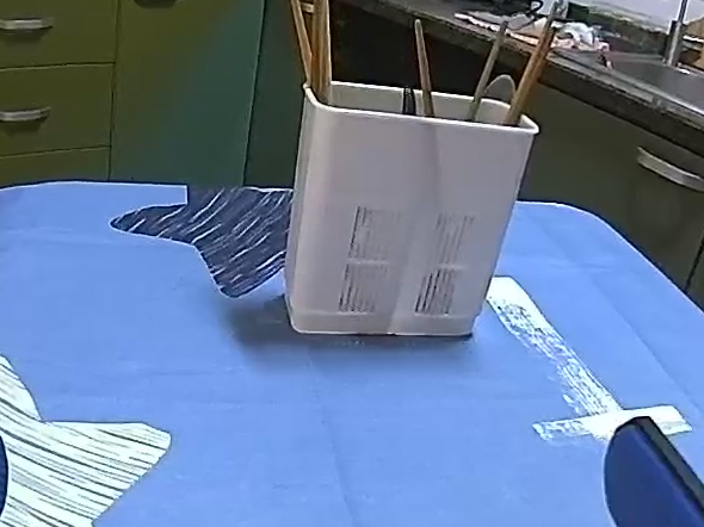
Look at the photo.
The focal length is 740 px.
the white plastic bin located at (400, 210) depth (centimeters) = 45.3
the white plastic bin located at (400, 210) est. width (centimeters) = 14.1
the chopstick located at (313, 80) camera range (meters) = 0.456
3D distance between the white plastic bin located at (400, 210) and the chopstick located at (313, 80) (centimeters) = 9.8
